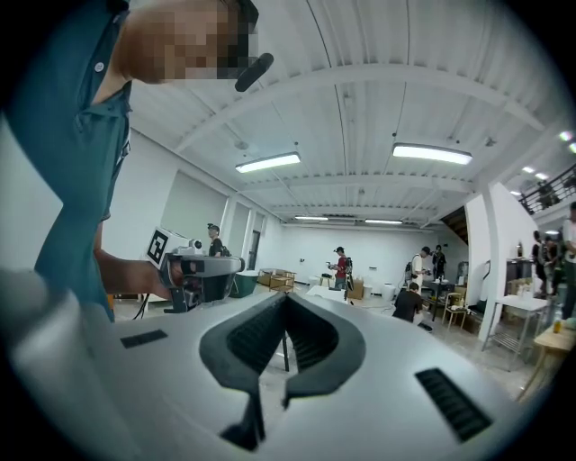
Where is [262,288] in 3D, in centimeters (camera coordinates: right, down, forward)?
(-85.3, 192.8, 404.5)

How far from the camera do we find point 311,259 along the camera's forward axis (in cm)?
500.2

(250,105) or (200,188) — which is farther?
(200,188)

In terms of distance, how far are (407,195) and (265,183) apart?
3528 millimetres

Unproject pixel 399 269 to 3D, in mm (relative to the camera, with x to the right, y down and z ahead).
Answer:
(3788, 1448, 3827)

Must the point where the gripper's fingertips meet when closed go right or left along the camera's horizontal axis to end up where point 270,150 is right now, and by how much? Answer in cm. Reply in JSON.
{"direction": "left", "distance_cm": 30.8}

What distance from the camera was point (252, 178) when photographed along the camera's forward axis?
3131mm

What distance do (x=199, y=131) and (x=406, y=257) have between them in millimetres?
6263

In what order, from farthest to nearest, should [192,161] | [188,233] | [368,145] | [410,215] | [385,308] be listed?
[410,215]
[385,308]
[188,233]
[192,161]
[368,145]

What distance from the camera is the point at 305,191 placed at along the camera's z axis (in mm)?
3464

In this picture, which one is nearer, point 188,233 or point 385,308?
point 188,233

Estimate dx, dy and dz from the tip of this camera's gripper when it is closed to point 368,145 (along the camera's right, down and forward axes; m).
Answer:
(1.147, -1.238, 1.510)

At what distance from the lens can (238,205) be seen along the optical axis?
3.915 metres

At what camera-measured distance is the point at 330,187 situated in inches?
120.99

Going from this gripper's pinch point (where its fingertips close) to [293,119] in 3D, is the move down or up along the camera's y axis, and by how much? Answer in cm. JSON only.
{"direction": "up", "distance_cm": 141.2}

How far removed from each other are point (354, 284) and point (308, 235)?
239.4 cm

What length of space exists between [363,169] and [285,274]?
350.5cm

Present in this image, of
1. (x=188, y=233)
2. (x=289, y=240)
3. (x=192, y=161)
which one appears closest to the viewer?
(x=192, y=161)

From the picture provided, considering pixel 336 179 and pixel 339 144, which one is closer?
pixel 339 144

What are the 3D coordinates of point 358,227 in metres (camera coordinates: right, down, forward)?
(2.423, -0.013, 4.445)

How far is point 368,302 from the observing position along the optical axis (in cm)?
345.8

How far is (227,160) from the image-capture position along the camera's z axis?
2423 mm

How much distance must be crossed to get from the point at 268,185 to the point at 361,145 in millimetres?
2179

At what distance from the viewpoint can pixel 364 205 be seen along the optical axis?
371.0cm

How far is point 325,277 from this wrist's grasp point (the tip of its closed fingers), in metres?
4.018

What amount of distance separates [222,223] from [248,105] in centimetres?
292.2

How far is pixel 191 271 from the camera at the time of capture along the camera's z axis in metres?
0.182
